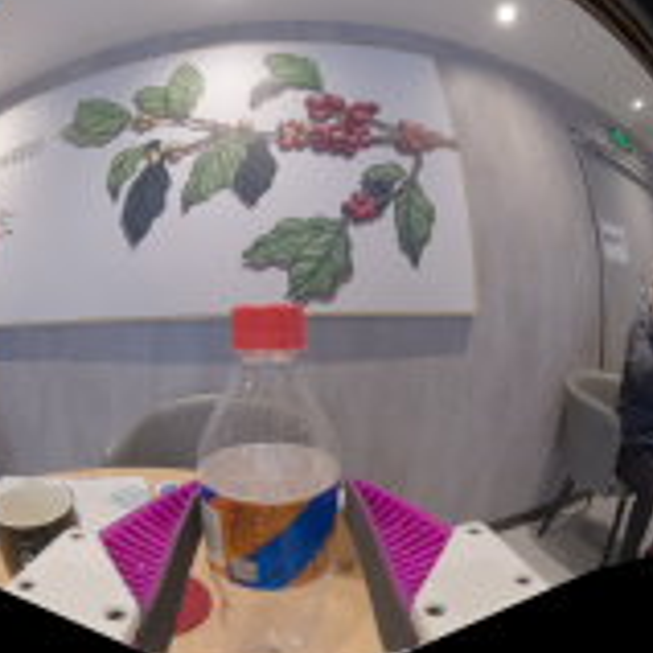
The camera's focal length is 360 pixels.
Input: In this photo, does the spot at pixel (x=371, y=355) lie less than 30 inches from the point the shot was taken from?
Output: no
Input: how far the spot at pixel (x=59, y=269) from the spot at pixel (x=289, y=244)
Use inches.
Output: Straight line: 36.4 inches.
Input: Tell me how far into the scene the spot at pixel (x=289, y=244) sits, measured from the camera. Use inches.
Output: 48.0 inches or so.
